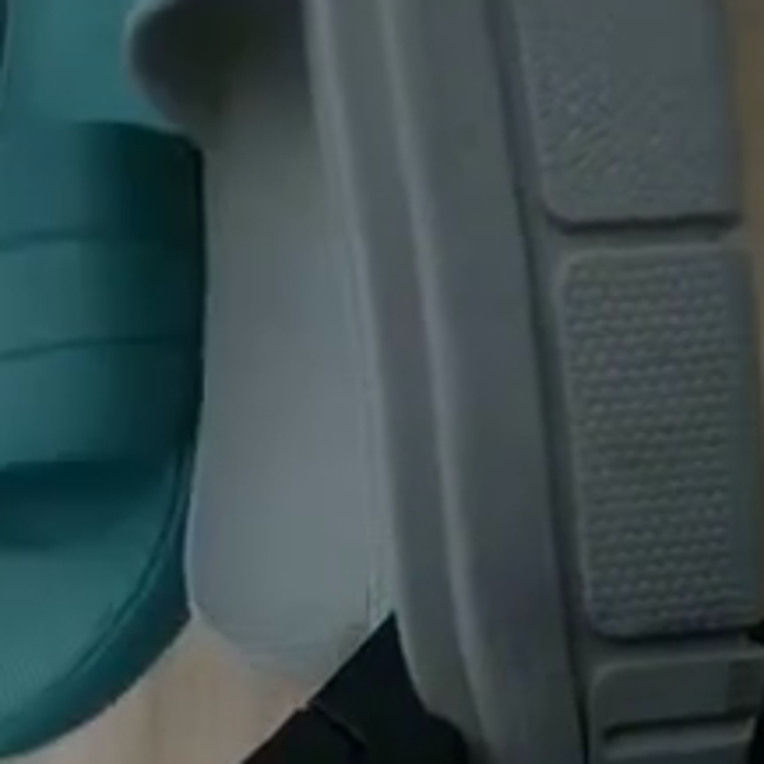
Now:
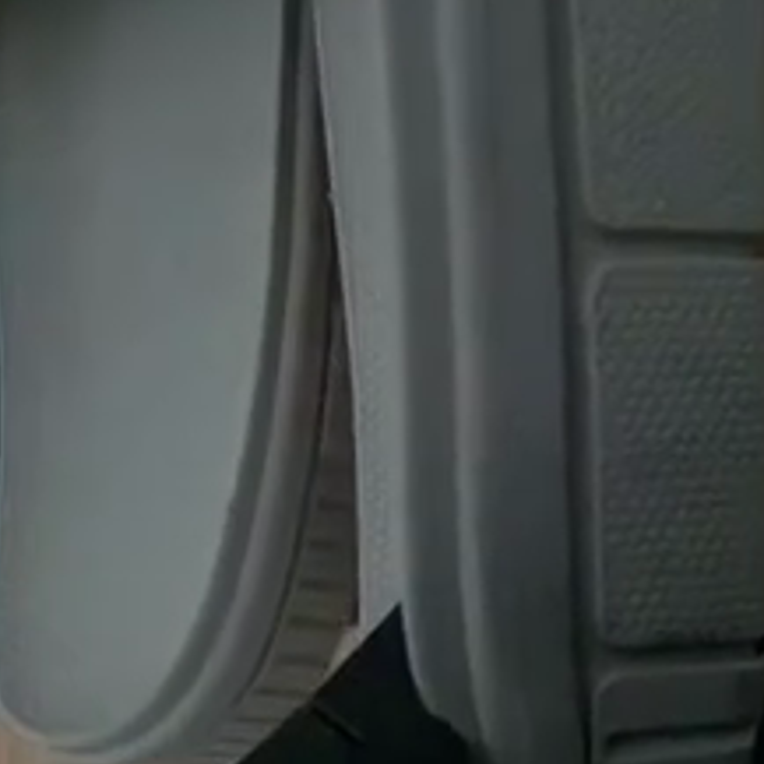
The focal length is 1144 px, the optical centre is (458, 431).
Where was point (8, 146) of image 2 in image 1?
[238, 183]
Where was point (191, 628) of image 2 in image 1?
hidden
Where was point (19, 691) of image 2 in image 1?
[228, 611]
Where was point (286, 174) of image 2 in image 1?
hidden
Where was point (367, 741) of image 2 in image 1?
on the gripper
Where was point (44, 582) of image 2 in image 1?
[257, 513]
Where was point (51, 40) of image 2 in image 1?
[292, 105]
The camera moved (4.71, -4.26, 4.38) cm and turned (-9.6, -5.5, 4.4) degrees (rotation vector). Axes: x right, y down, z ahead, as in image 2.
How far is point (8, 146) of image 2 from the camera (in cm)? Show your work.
Same point in image 1: (238, 183)
Lens distortion: small
Corrected for the turn = (238, 183) rotated by (9.6, 5.5, -4.4) degrees = (316, -7)
Disparity in x = 316 − 8 = 308 px
Pixels from centre = 316 − 458 = -142 px
Depth = (focal length × move right − pixels from centre × move ahead) / disparity = (1144 × 4.71 − (-142) × 4.38) / 308 = (5388.24 − (-621.96)) / 308 = 6010.2 / 308 = 19.5 cm
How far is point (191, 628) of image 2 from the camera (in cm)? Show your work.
Same point in image 1: hidden, so can't triangulate
Depth ≈ 15.3 cm
